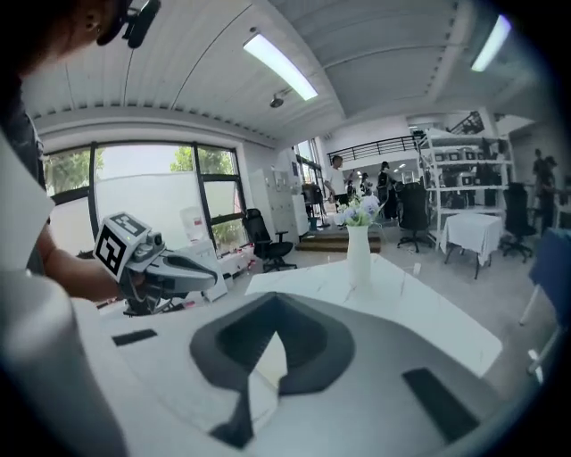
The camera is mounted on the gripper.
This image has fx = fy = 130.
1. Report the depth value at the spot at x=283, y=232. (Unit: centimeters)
approx. 234.0cm
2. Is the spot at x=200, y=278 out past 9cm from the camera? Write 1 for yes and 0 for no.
1
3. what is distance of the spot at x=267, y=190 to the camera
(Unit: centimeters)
approx. 252.5cm
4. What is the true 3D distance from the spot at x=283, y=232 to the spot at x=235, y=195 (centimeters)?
approx. 141.0cm
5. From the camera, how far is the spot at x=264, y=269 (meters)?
approx. 2.414m
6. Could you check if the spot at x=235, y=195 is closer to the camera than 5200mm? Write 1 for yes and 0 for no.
1
